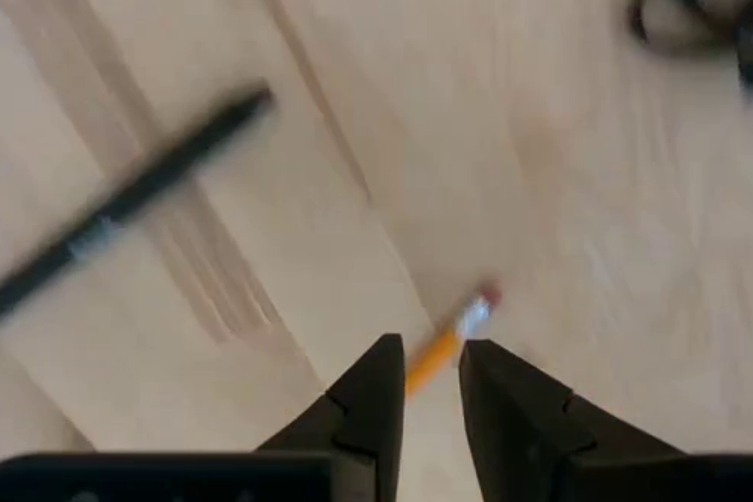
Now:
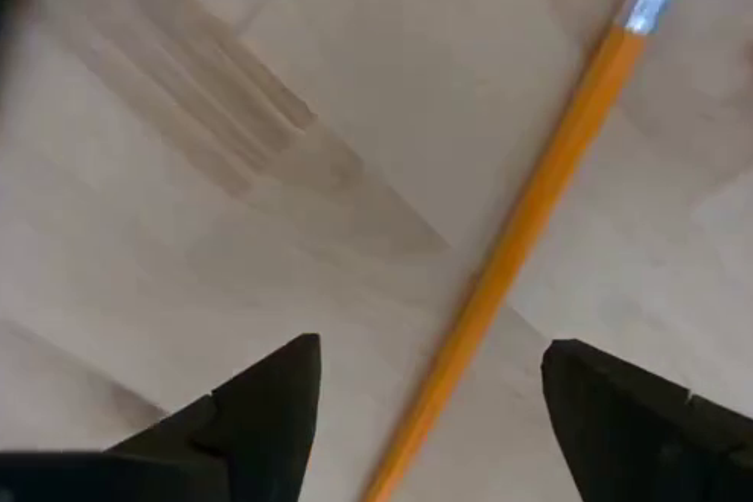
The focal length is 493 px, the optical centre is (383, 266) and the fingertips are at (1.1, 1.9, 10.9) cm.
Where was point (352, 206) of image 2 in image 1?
[288, 374]
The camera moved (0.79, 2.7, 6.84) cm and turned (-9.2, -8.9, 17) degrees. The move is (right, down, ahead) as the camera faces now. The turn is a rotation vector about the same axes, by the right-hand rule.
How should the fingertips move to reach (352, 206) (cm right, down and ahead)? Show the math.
In image 1: (288, 374)
Lens distortion: small
Without the rotation = (288, 374) rotated by (9.2, 8.9, -17) degrees = (389, 304)
Parallax in y = 304 − 206 = 98 px
Pixels from centre = 304 − 266 = 38 px
Depth = (focal length × move down − pixels from centre × move ahead) / parallax = (493 × 2.7 − 38 × 6.84) / 98 = (1331.1 − 259.92) / 98 = 1071.18 / 98 = 10.9 cm
Right of the camera = (x − centre x) × depth / focal length = (352 − 383) × 10.9 / 493 = -0.7 cm
Down from the camera = (y − centre y) × depth / focal length = (206 − 266) × 10.9 / 493 = -1.3 cm
Offset = (right, down, depth) − fingertips = (-0.7, -1.3, 10.9) − (1.1, 1.9, 10.9) = (-1.8, -3.2, 0.0) cm
Would the fingertips close on that exact spot? no
